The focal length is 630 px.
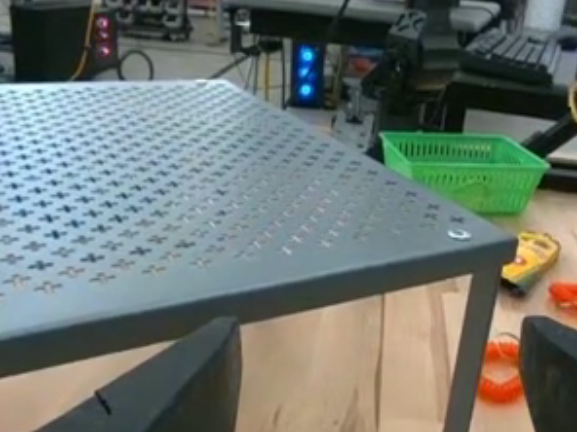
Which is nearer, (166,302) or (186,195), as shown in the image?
(166,302)

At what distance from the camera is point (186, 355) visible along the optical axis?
0.088m

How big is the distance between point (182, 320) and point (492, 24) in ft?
3.867

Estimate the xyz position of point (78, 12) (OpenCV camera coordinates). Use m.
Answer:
(-1.148, -1.121, 3.566)

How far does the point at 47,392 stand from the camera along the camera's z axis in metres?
0.352

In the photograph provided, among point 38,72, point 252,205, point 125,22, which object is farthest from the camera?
point 125,22

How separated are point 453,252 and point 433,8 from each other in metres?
0.507

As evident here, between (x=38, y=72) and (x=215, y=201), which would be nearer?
(x=215, y=201)

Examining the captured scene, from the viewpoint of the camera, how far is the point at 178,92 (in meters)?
0.417

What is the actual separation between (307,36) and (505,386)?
0.870 m

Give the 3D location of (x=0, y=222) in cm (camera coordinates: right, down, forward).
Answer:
(-9.7, 0.2, 22.0)

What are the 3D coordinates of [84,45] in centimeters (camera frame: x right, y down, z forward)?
(-114.3, -96.1, 365.0)

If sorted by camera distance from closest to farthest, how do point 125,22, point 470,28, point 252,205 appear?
point 252,205
point 470,28
point 125,22

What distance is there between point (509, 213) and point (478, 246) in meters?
0.432

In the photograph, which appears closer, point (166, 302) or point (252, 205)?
point (166, 302)

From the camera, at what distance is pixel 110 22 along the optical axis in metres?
3.785

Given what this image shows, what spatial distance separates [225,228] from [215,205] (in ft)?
0.076

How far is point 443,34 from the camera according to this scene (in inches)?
26.50

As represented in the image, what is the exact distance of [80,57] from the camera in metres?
3.670

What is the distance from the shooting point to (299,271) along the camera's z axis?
7.88 inches

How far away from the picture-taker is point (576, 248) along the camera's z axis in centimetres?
57.3

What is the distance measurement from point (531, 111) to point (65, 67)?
3167 millimetres

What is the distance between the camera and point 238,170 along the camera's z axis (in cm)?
28.5
